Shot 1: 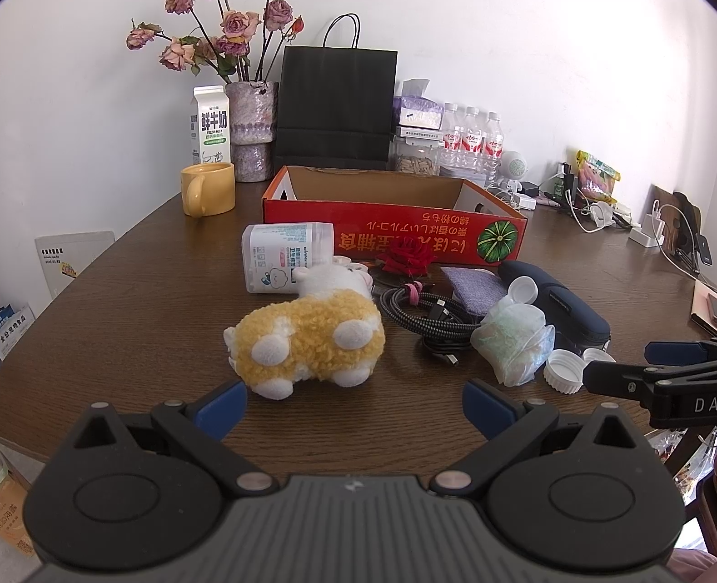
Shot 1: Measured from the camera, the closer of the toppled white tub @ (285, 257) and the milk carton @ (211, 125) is the toppled white tub.
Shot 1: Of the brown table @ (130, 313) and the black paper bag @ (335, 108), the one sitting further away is the black paper bag.
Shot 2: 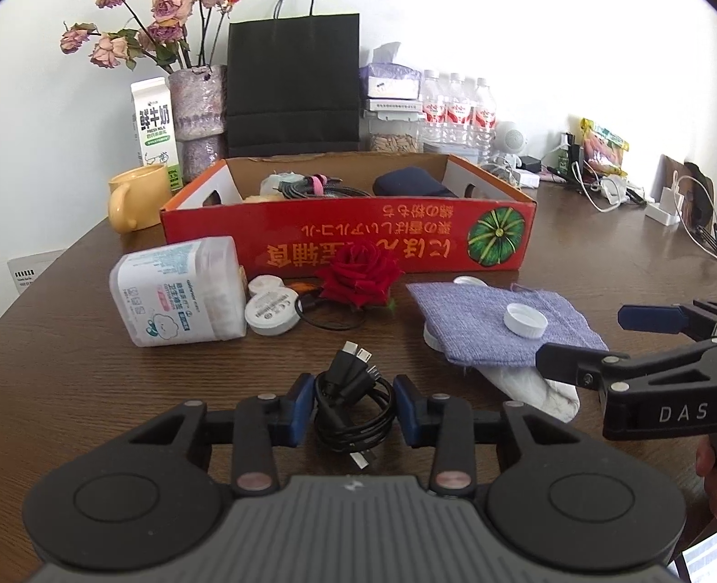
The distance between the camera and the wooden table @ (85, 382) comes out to 17 cm.
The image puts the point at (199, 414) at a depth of 8 cm.
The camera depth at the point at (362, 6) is 54 cm.
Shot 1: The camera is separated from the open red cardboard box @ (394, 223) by 38 cm.
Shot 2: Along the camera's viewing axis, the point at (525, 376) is 17 cm out.
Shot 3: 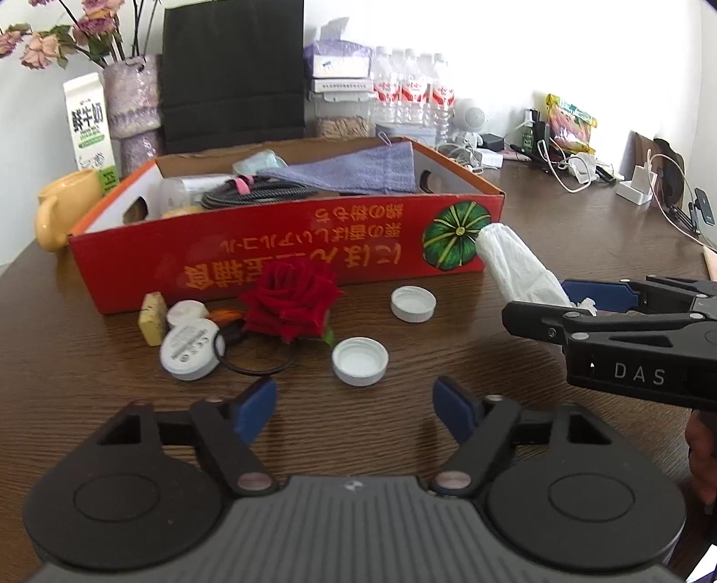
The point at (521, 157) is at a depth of 70 cm.
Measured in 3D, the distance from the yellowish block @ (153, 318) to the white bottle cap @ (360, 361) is 13 cm.
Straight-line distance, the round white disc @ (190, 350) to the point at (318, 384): 8 cm.
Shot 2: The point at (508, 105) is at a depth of 68 cm.
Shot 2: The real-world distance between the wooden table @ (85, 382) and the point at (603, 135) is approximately 113 cm.
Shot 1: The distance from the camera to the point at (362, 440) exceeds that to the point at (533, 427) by 12 cm.
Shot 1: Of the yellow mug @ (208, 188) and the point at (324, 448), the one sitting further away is the yellow mug @ (208, 188).
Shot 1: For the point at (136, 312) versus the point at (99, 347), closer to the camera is the point at (99, 347).
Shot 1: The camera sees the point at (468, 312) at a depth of 28 cm.
